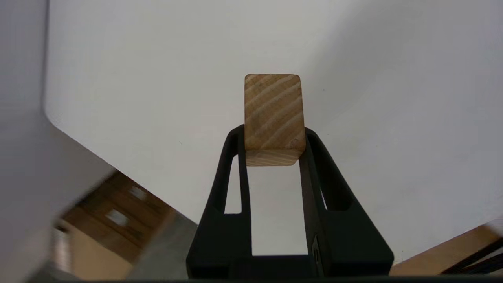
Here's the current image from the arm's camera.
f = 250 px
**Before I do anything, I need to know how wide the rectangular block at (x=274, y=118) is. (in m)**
0.026 m

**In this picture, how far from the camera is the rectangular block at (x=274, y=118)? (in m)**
0.110 m

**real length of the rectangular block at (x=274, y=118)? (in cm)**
4.5 cm

